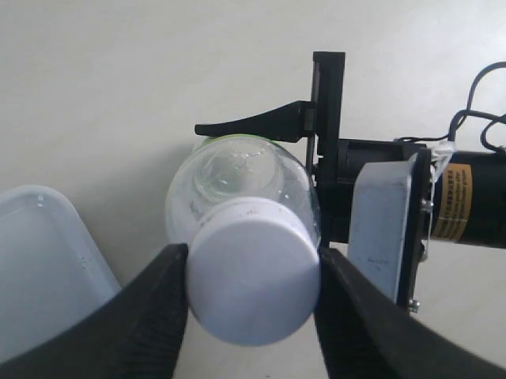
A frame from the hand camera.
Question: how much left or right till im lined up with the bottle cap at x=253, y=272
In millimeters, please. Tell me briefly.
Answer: 1 millimetre to the left or so.

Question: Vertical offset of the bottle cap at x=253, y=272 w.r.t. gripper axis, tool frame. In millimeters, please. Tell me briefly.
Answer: That's 12 millimetres up, gripper frame.

